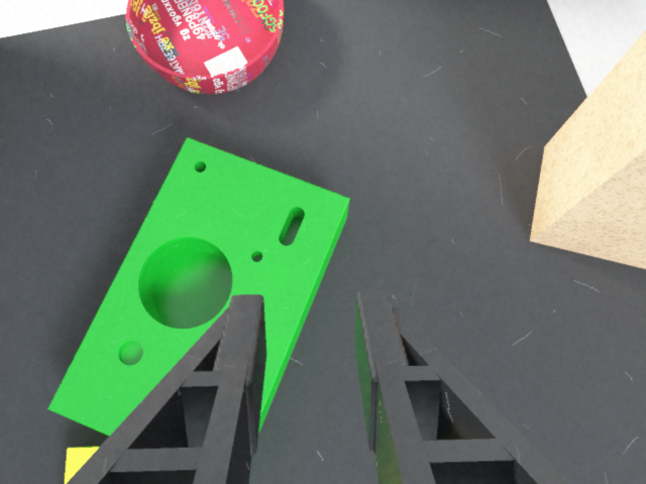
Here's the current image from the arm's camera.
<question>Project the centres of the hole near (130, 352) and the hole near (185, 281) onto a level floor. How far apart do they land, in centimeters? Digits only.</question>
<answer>3.9</answer>
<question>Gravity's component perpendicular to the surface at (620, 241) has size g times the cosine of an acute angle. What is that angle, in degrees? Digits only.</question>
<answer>90</answer>
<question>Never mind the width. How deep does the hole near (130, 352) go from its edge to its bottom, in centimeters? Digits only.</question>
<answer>0.4</answer>
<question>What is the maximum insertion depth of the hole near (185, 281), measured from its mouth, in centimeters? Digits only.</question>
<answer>2.6</answer>
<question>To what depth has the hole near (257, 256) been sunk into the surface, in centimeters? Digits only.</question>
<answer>0.7</answer>
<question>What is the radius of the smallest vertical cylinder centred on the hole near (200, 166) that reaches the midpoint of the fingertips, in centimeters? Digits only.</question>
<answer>11.4</answer>
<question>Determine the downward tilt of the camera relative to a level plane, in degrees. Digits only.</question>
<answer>74</answer>
